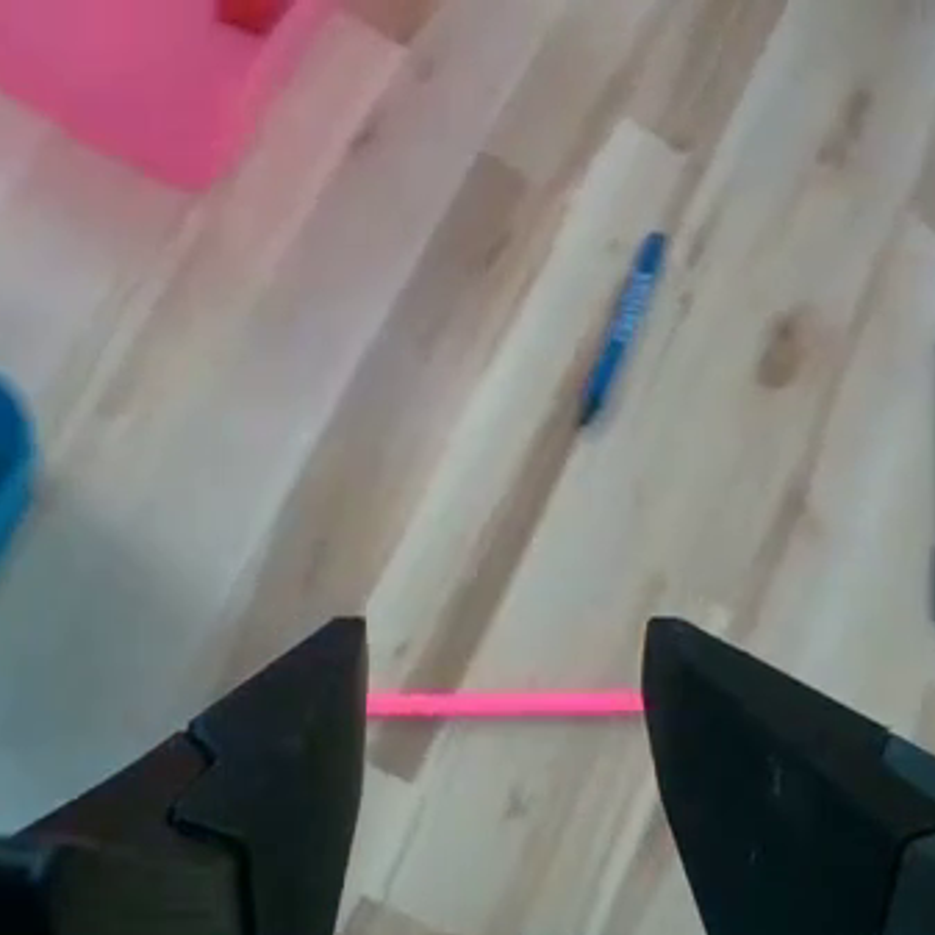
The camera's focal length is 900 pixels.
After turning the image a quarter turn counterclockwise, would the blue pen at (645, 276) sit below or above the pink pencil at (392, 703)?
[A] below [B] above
B
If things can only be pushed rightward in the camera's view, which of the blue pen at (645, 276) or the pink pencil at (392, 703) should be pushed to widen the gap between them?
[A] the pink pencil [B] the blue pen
B
